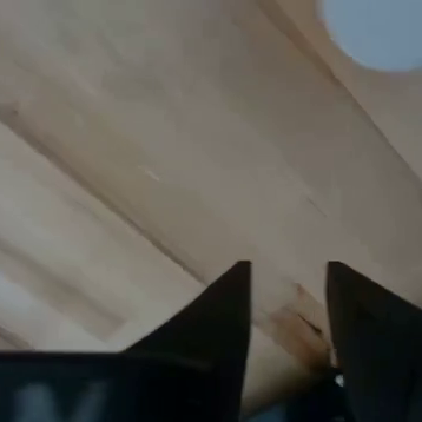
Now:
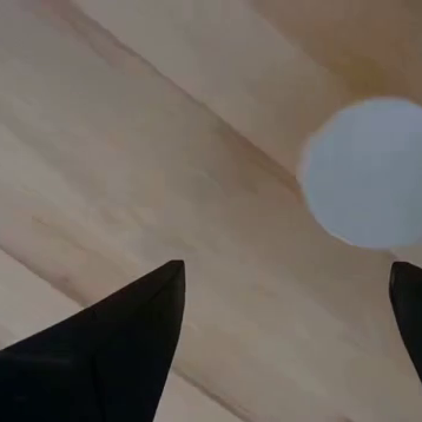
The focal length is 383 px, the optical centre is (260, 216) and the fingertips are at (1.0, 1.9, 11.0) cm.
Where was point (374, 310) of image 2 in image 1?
[337, 174]
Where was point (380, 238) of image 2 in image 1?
[389, 54]
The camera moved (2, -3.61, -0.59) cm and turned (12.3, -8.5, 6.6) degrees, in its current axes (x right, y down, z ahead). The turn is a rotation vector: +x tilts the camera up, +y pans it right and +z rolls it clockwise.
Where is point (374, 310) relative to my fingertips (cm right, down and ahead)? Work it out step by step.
In image 1: (337, 174)
Lens distortion: small
Corrected for the turn = (337, 174) rotated by (-12.3, 8.5, -6.6) degrees = (397, 244)
Parallax in y = 244 - 310 = -66 px
Pixels from centre = 244 - 216 = 28 px
Depth = (focal length · move down - pixels from centre · move ahead) / parallax = (383 · (-3.61) - 28 · (-0.59)) / (-66) = (-1382.63 - (-16.52)) / (-66) = -1366.11 / (-66) = 20.7 cm
Right of the camera = (x - centre x) · depth / focal length = (374 - 260) · 20.7 / 383 = 6.2 cm
Down from the camera = (y - centre y) · depth / focal length = (310 - 216) · 20.7 / 383 = 5.1 cm
From the fingertips = (right, down, depth) - fingertips = (6.2, 5.1, 20.7) - (1.0, 1.9, 11.0) = (5.2, 3.2, 9.7) cm
Between the fingers? no
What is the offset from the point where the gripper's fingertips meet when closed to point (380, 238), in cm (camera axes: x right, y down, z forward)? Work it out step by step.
In image 1: (389, 54)
Lens distortion: small
Corrected for the turn = (389, 54) rotated by (-12.3, 8.5, -6.6) degrees = (429, 121)
Parallax in y = 121 - 238 = -117 px
Pixels from centre = 121 - 216 = -95 px
Depth = (focal length · move down - pixels from centre · move ahead) / parallax = (383 · (-3.61) - (-95) · (-0.59)) / (-117) = (-1382.63 - 56.05) / (-117) = -1438.68 / (-117) = 12.3 cm
Right of the camera = (x - centre x) · depth / focal length = (380 - 260) · 12.3 / 383 = 3.9 cm
Down from the camera = (y - centre y) · depth / focal length = (238 - 216) · 12.3 / 383 = 0.7 cm
From the fingertips = (right, down, depth) - fingertips = (3.9, 0.7, 12.3) - (1.0, 1.9, 11.0) = (2.9, -1.2, 1.3) cm
Between the fingers? no
